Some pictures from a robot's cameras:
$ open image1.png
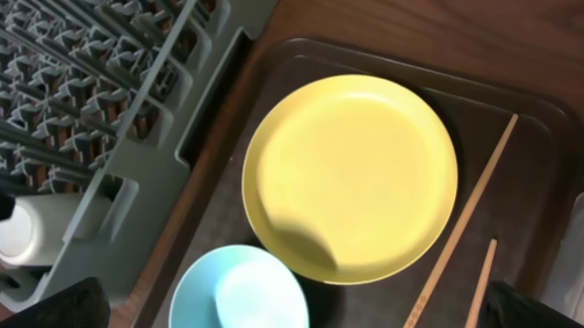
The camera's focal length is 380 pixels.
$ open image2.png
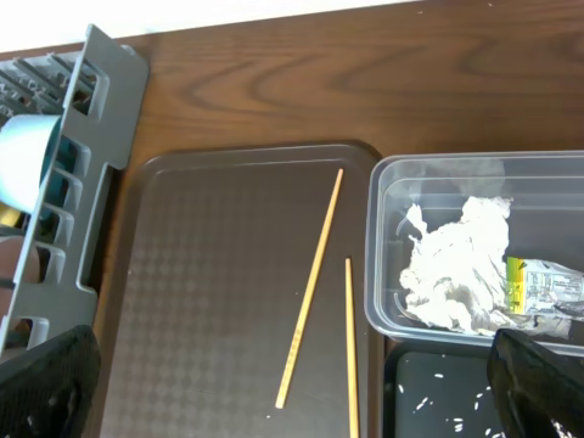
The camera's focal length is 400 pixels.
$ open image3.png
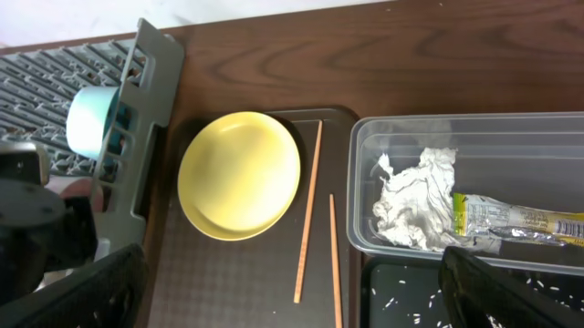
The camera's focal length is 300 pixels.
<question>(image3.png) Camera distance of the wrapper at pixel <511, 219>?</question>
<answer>Estimated at 300 mm.</answer>
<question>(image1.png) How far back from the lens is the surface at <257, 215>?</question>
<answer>Estimated at 346 mm.</answer>
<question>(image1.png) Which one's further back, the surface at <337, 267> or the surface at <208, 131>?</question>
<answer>the surface at <208, 131></answer>
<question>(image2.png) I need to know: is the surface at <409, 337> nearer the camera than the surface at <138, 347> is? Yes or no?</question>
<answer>yes</answer>
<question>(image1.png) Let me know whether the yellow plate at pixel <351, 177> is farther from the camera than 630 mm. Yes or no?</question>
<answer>no</answer>
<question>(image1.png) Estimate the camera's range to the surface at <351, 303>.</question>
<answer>Close to 313 mm.</answer>
